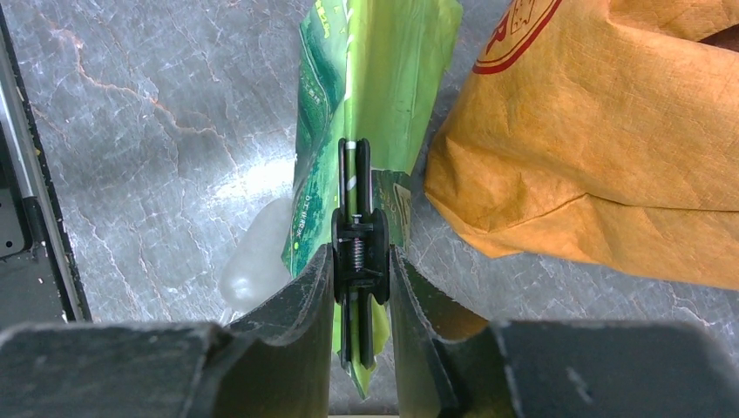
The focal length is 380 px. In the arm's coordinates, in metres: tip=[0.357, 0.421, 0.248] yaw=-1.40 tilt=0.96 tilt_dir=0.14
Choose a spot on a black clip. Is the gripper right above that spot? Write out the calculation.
Black clip: at (360, 239)
Where the gripper would land: (362, 254)
Offset right in the picture ≈ -0.001 m
Offset up in the picture ≈ 0.006 m
Picture right, in the arm's axes = (cos(yaw), sin(yaw)) = (cos(-1.40), sin(-1.40)) = (0.170, -0.985)
Picture up, in the arm's axes = (-sin(yaw), cos(yaw)) = (0.985, 0.170)
Move = offset right × picture right + offset up × picture up = -0.001 × (0.170, -0.985) + 0.006 × (0.985, 0.170) = (0.006, 0.002) m
Goal = tip + move = (0.357, 0.421) + (0.006, 0.002) = (0.363, 0.423) m
Length of the move = √(0.006² + 0.002²) = 0.006 m
Lined up (within 0.02 m)? 0.006 < 0.02, so yes
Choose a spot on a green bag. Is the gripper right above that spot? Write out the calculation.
Green bag: at (378, 43)
Where the gripper would land: (362, 254)
Offset right in the picture ≈ 0.009 m
Offset up in the picture ≈ 0.097 m
Picture right, in the arm's axes = (cos(yaw), sin(yaw)) = (cos(-1.40), sin(-1.40)) = (0.170, -0.985)
Picture up, in the arm's axes = (-sin(yaw), cos(yaw)) = (0.985, 0.170)
Move = offset right × picture right + offset up × picture up = 0.009 × (0.170, -0.985) + 0.097 × (0.985, 0.170) = (0.097, 0.008) m
Goal = tip + move = (0.357, 0.421) + (0.097, 0.008) = (0.454, 0.429) m
Length of the move = √(0.097² + 0.008²) = 0.097 m
Lined up (within 0.02 m)? 0.097 ≥ 0.02, so no
